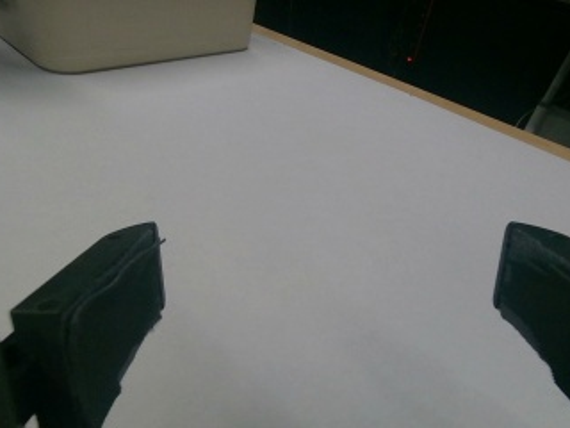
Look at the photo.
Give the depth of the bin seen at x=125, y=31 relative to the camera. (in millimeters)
368 mm
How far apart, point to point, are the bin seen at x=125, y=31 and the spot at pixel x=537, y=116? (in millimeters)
1564 mm
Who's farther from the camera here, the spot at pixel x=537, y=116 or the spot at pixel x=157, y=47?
the spot at pixel x=537, y=116
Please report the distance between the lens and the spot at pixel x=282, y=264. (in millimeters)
203 mm
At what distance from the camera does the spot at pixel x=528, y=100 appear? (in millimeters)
1601 mm
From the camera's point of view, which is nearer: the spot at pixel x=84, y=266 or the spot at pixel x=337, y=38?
the spot at pixel x=84, y=266
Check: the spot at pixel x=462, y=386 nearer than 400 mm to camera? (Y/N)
Y
